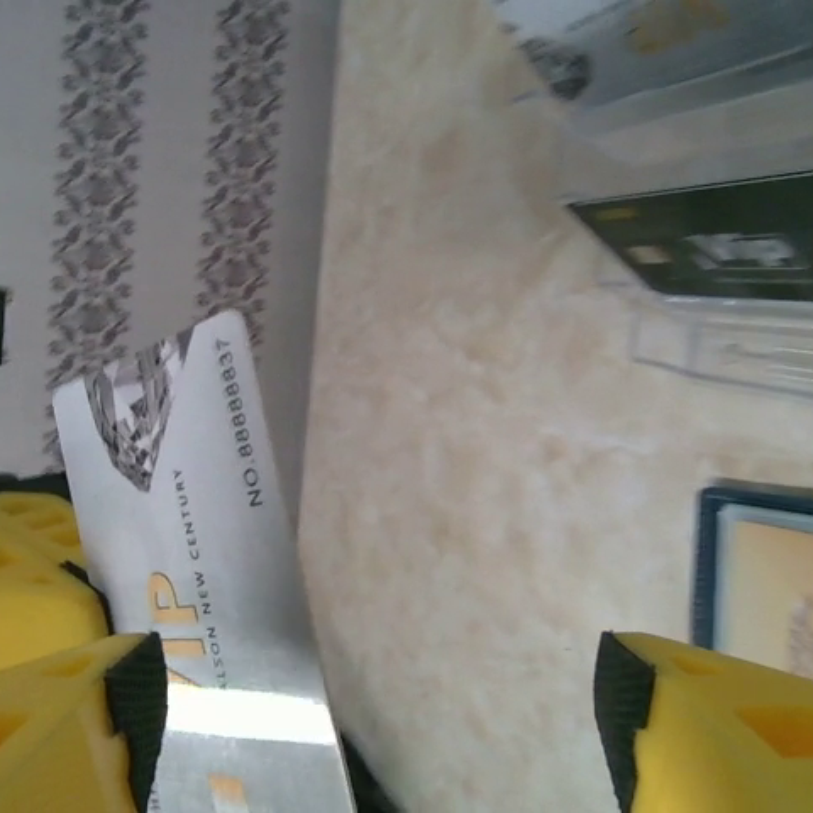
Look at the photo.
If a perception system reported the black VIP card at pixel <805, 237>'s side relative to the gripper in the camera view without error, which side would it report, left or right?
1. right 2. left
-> 1.
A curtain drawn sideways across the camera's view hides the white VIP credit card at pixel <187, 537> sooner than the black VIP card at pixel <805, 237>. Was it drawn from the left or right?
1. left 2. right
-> 1.
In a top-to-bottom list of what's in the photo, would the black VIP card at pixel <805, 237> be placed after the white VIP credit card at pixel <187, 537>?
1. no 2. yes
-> 1.
